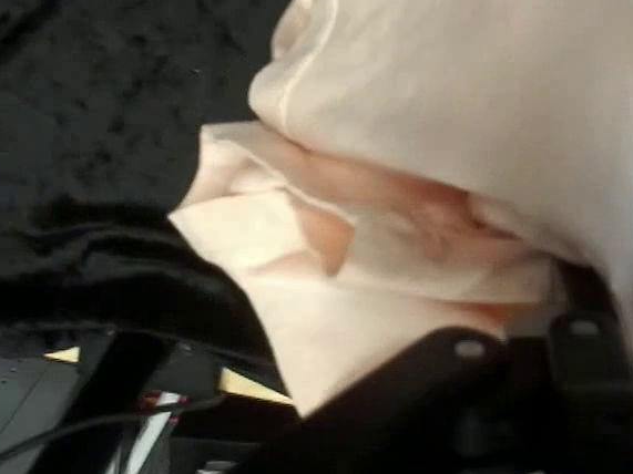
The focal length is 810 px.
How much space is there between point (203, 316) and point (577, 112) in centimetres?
32.5

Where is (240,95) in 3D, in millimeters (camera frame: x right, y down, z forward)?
(-36, -68, 401)

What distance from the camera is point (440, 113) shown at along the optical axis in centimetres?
15.8

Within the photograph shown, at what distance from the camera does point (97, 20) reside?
394mm

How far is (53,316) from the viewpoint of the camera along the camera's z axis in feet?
1.49

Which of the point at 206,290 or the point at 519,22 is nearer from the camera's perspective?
the point at 519,22

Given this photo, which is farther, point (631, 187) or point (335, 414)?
point (631, 187)

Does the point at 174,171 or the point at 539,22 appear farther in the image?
the point at 174,171

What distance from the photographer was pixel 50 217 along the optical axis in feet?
1.45

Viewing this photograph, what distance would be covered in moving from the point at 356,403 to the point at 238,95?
1.009 feet

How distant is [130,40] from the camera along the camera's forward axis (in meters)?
0.40

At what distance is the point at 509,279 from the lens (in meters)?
0.15

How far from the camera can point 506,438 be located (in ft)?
0.40

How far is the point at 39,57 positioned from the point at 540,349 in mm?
344

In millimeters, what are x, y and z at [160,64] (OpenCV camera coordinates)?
(-72, -82, 400)

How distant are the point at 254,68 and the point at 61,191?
0.12m

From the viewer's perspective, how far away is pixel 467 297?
152 millimetres
